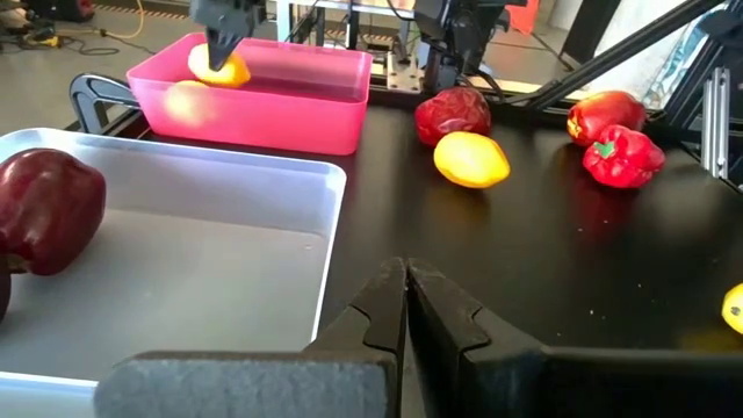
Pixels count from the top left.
Q: If a laser pointer's dot moved from the red pepper at (52, 187) to the fruit at (470, 161) on a screen displaying this picture, would it travel right or left?
A: right
Q: If someone looks at this photo as it is, which side, right or left, should they search for the red pepper at (52, 187)?
A: left
